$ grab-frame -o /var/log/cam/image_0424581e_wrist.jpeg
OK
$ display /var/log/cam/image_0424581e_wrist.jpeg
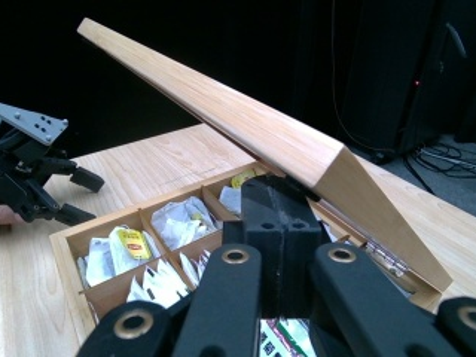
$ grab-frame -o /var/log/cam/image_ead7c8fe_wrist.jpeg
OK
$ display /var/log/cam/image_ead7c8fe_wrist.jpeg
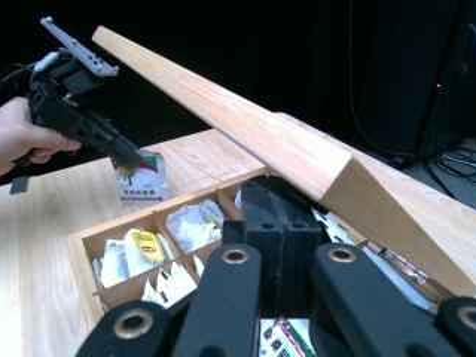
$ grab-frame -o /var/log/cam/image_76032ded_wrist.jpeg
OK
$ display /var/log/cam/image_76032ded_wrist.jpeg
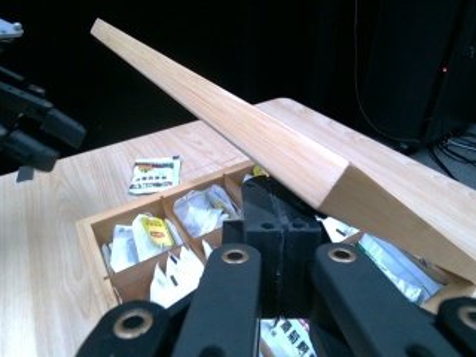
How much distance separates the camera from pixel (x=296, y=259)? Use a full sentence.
In this image, the depth of pixel (x=296, y=259) is roughly 80 mm.

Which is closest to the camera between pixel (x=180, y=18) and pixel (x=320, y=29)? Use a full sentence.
Between pixel (x=320, y=29) and pixel (x=180, y=18), the nearer to the camera turns out to be pixel (x=180, y=18).

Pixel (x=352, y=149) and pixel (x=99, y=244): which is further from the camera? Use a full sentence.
Out of pixel (x=352, y=149) and pixel (x=99, y=244), the one further from the camera is pixel (x=352, y=149).

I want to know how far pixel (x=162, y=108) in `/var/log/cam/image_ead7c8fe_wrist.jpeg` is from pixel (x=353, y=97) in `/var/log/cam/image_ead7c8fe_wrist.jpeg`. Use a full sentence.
The distance of pixel (x=162, y=108) in `/var/log/cam/image_ead7c8fe_wrist.jpeg` from pixel (x=353, y=97) in `/var/log/cam/image_ead7c8fe_wrist.jpeg` is about 1079 mm.

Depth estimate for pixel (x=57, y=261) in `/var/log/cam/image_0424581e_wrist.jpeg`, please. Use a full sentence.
Looking through the camera, pixel (x=57, y=261) in `/var/log/cam/image_0424581e_wrist.jpeg` is about 260 mm away.

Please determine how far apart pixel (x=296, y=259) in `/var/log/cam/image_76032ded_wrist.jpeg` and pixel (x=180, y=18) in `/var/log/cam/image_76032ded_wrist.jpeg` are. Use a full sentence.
The Euclidean distance from pixel (x=296, y=259) in `/var/log/cam/image_76032ded_wrist.jpeg` to pixel (x=180, y=18) in `/var/log/cam/image_76032ded_wrist.jpeg` measures 1113 mm.

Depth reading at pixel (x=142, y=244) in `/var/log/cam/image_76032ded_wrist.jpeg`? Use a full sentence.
Seen from the camera, pixel (x=142, y=244) in `/var/log/cam/image_76032ded_wrist.jpeg` lies at a depth of 271 mm.

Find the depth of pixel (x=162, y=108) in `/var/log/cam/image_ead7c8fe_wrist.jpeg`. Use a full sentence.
The picture puts pixel (x=162, y=108) in `/var/log/cam/image_ead7c8fe_wrist.jpeg` at a depth of 1108 mm.

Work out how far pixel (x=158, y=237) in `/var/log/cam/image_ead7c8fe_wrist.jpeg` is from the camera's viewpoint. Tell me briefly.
The depth at pixel (x=158, y=237) in `/var/log/cam/image_ead7c8fe_wrist.jpeg` is 304 mm.

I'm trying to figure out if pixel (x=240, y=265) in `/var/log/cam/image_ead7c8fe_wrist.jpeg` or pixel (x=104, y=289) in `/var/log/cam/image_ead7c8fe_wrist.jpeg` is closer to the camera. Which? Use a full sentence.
Pixel (x=240, y=265) in `/var/log/cam/image_ead7c8fe_wrist.jpeg` and pixel (x=104, y=289) in `/var/log/cam/image_ead7c8fe_wrist.jpeg` differ in depth, and the closer of them is pixel (x=240, y=265) in `/var/log/cam/image_ead7c8fe_wrist.jpeg`.

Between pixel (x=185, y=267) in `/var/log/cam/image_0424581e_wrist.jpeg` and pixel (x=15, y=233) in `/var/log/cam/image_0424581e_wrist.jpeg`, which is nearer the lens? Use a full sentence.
Of pixel (x=15, y=233) in `/var/log/cam/image_0424581e_wrist.jpeg` and pixel (x=185, y=267) in `/var/log/cam/image_0424581e_wrist.jpeg`, the shallower in depth is pixel (x=185, y=267) in `/var/log/cam/image_0424581e_wrist.jpeg`.

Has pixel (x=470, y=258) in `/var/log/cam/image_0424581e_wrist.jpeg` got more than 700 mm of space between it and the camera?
No.

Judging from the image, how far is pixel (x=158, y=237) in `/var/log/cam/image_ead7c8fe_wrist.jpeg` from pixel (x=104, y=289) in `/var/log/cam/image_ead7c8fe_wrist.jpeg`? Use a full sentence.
Pixel (x=104, y=289) in `/var/log/cam/image_ead7c8fe_wrist.jpeg` lies at a distance from pixel (x=158, y=237) in `/var/log/cam/image_ead7c8fe_wrist.jpeg` of about 76 mm.

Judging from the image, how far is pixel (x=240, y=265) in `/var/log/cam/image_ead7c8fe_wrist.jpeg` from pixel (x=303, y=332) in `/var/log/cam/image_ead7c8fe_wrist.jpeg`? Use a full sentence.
A straight line from pixel (x=240, y=265) in `/var/log/cam/image_ead7c8fe_wrist.jpeg` to pixel (x=303, y=332) in `/var/log/cam/image_ead7c8fe_wrist.jpeg` would be 162 mm long.

